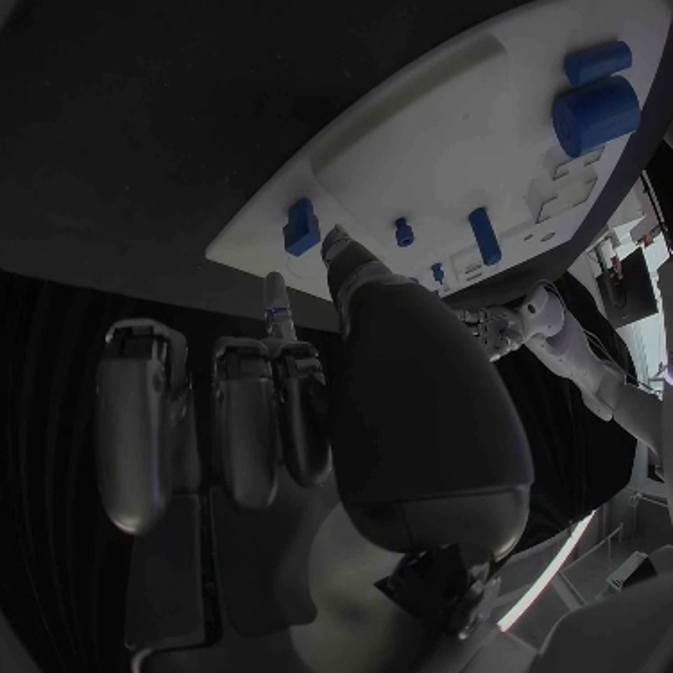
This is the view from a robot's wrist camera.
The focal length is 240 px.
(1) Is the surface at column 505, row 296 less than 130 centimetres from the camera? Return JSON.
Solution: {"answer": true}
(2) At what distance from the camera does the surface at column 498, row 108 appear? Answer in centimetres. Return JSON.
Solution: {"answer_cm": 8.5}
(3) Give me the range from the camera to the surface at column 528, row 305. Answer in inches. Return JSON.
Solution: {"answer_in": 15.6}
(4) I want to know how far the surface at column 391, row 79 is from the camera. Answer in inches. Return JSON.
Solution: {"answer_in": 3.4}
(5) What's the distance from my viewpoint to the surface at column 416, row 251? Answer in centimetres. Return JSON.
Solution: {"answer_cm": 21.1}
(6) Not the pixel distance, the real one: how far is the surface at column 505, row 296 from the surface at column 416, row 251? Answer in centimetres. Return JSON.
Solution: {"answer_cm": 55.8}
